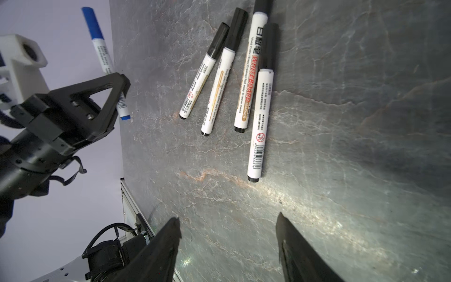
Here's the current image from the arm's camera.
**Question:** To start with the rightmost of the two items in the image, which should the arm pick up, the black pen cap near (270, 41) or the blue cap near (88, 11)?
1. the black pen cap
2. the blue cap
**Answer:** 1.

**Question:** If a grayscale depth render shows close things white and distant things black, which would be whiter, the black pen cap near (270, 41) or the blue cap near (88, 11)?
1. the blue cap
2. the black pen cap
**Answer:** 2.

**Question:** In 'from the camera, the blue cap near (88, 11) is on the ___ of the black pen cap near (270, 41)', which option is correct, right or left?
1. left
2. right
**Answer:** 1.

